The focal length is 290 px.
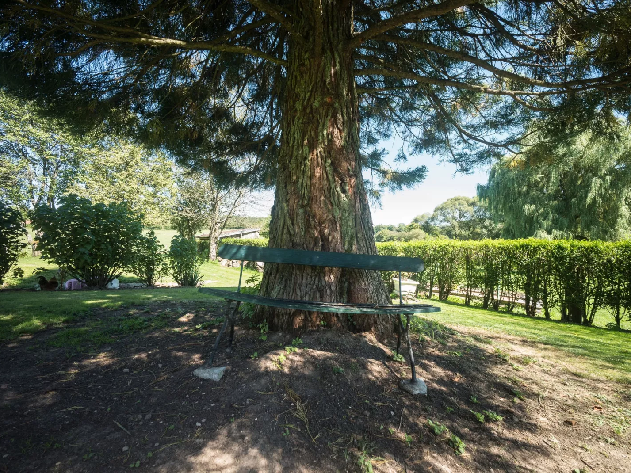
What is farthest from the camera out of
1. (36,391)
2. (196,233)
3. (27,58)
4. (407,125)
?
(196,233)

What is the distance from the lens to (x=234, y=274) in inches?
601

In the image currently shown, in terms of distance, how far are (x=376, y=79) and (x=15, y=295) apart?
7.63m

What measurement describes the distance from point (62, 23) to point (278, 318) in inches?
150

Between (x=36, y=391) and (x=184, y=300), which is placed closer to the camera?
(x=36, y=391)

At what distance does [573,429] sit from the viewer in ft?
6.44

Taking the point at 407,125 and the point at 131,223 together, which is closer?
the point at 407,125

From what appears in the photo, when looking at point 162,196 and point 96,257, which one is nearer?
point 96,257

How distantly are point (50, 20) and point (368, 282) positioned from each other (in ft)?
14.1

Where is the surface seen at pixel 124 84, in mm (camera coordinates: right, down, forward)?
(-2667, -2132, 4156)

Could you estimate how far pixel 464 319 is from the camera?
5265mm

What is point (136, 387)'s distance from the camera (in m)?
2.17

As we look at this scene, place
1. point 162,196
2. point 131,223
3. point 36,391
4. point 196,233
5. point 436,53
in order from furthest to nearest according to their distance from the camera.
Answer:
point 196,233 → point 162,196 → point 131,223 → point 436,53 → point 36,391

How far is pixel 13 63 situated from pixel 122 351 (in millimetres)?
3192

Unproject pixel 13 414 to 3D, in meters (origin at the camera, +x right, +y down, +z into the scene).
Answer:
(-1.86, 1.10, 1.87)

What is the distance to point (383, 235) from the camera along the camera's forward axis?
177 ft

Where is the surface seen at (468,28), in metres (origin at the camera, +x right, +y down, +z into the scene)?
(2.18, -2.96, 3.99)

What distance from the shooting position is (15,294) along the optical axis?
5404 millimetres

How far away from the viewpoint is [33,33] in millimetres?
3184

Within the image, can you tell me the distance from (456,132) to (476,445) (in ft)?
16.9

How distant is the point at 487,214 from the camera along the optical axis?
130 ft

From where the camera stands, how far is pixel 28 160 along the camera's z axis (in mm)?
19839

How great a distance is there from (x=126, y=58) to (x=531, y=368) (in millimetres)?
6121
